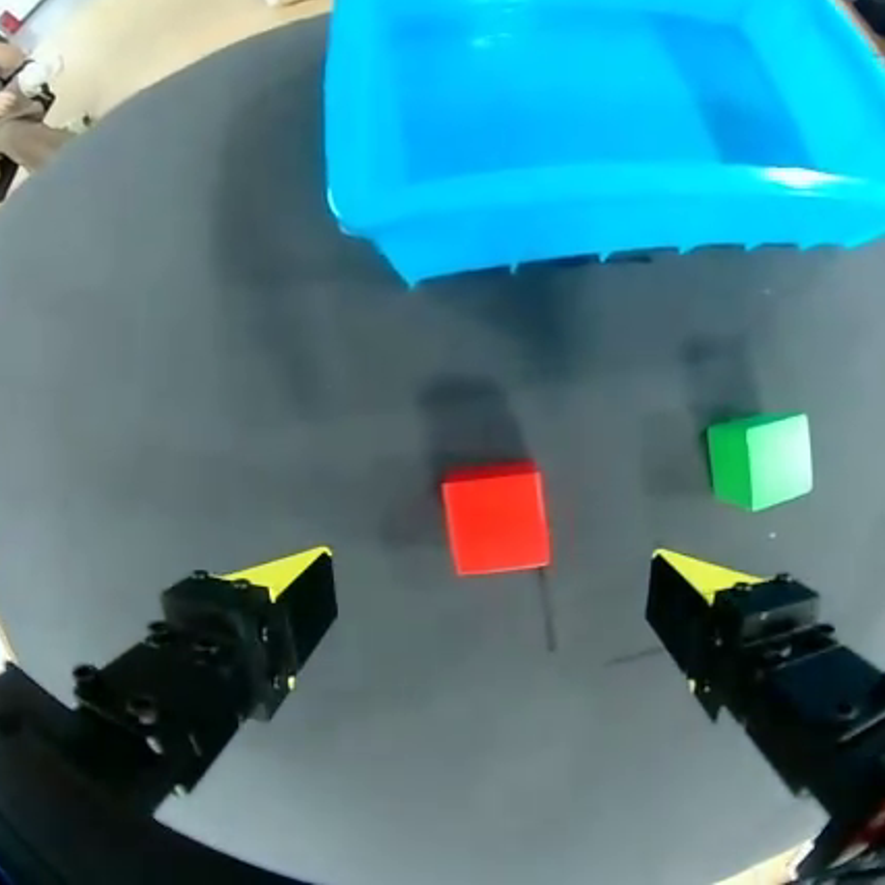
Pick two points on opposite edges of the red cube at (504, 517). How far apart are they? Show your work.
True span ≈ 2.9 cm
Opposite edges: (448, 525), (544, 512)
Span in pixels = √((544 − 448)² + (525 − 512)²) = 97 px
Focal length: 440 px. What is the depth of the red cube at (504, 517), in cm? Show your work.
Depth = focal length × true span ÷ span in pixels = 440 × 2.9 ÷ 97 = 13.2 cm
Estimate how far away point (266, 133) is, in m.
0.157
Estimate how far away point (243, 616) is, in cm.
6.2
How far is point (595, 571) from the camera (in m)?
0.151
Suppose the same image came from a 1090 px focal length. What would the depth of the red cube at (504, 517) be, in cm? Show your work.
Depth = focal length × true span ÷ span in pixels = 1090 × 2.9 ÷ 97 = 32.6 cm
